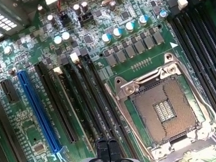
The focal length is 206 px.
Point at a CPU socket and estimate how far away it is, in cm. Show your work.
Location: (165, 109)
Endpoints: (146, 73), (186, 146)
Span in the image = sqrt((186 - 146)^2 + (146 - 73)^2) = 83 px
Physical span ≈ 8.0 cm
Depth = focal length * physical span / span in the image = 206 * 8.0 / 83 = 19.9 cm
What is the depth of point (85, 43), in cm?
21.5
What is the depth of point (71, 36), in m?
0.216
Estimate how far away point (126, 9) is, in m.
0.212
